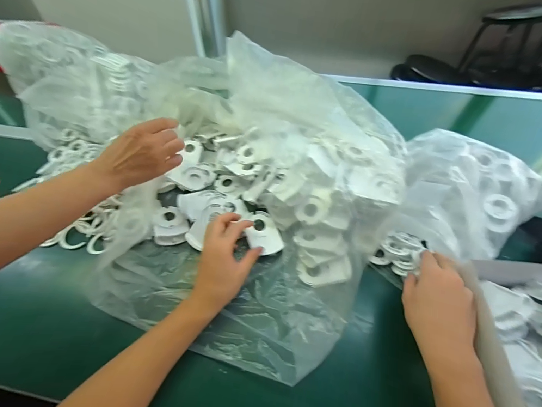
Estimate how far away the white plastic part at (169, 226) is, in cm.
45.5
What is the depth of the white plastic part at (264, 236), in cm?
43.9
